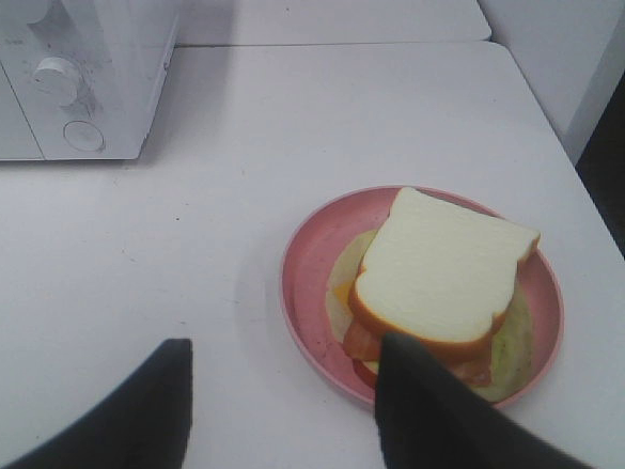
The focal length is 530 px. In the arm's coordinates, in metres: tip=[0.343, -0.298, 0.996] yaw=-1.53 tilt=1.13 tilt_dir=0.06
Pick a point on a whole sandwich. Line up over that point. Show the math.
Whole sandwich: at (438, 278)
Going straight down, the gripper lands: below the image
Offset right in the image ≈ 0.108 m
Offset up in the image ≈ 0.174 m
Image right, in the arm's axes = (cos(yaw), sin(yaw)) = (cos(-1.53), sin(-1.53)) = (0.041, -0.999)
Image up, in the arm's axes = (-sin(yaw), cos(yaw)) = (0.999, 0.041)
Move = offset right · image right + offset up · image up = 0.108 · (0.041, -0.999) + 0.174 · (0.999, 0.041) = (0.178, -0.101) m
Goal = tip + move = (0.343, -0.298) + (0.178, -0.101) = (0.521, -0.399) m
Distance to move = √(0.178² + (-0.101)²) = 0.205 m
Lined up to begin with (within 0.02 m)? 0.205 ≥ 0.02, so no
